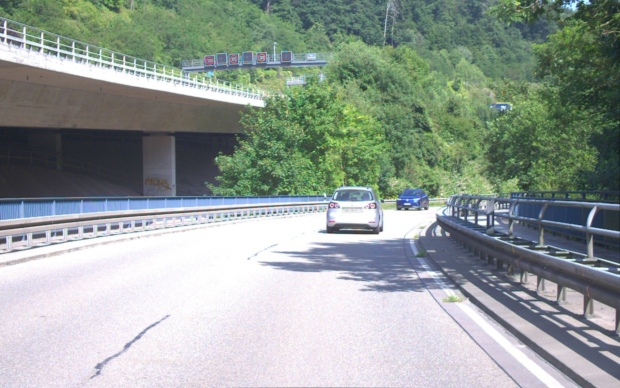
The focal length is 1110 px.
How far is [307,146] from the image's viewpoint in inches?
2752

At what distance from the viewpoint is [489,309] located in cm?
1348

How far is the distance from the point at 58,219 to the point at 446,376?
1598cm

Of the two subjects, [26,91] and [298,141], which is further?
[298,141]

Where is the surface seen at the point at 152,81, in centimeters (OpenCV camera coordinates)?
(-951, -656, 6749)

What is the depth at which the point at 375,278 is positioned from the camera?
61.4 ft

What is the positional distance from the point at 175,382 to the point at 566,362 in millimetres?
3343

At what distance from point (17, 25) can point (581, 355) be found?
39.5 meters

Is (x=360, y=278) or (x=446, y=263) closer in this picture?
(x=360, y=278)

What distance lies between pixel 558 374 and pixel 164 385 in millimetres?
3270

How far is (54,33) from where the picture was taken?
50250mm

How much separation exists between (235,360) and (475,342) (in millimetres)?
2749

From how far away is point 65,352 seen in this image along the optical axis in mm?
9755

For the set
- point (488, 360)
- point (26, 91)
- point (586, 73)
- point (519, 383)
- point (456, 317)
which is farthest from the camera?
point (26, 91)

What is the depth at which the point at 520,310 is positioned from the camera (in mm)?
13069

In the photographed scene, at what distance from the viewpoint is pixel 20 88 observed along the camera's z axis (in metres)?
56.7

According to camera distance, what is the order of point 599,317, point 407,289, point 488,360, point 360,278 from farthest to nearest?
point 360,278, point 407,289, point 599,317, point 488,360

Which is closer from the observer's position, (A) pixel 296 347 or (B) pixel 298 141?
(A) pixel 296 347

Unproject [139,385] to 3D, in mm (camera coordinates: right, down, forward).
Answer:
(-1270, 1464, 8335)

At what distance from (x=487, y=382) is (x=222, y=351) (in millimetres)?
2517

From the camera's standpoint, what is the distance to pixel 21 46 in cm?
4563

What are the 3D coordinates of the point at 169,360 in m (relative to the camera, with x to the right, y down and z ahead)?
(-1.20, 1.46, 9.57)

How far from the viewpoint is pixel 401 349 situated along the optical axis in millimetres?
10488
